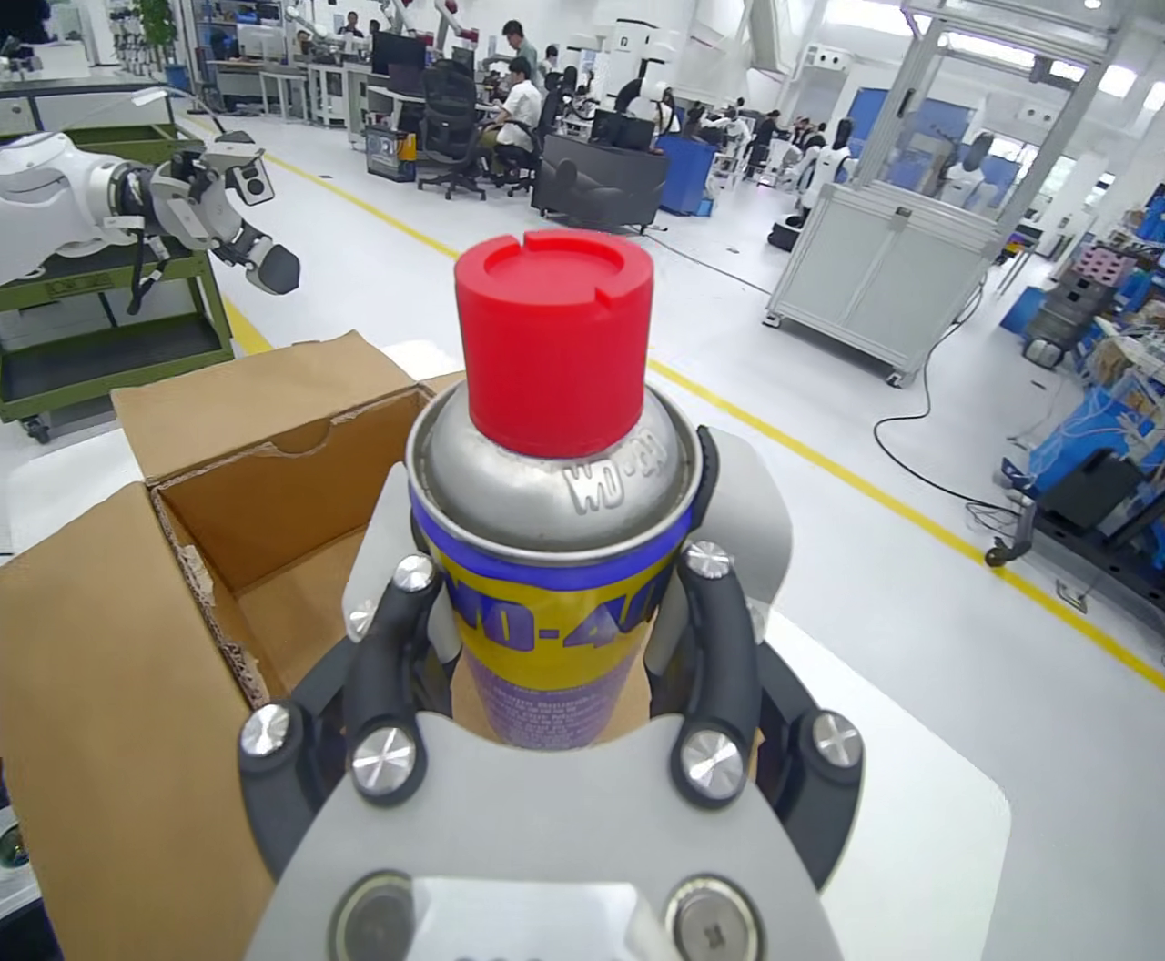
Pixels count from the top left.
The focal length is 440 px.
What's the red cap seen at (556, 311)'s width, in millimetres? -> Around 30 millimetres.
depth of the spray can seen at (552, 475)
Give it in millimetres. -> Around 76 millimetres.
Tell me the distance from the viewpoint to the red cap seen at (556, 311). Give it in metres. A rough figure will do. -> Around 0.06 metres.
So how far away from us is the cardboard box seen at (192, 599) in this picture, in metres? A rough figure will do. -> Around 0.25 metres.
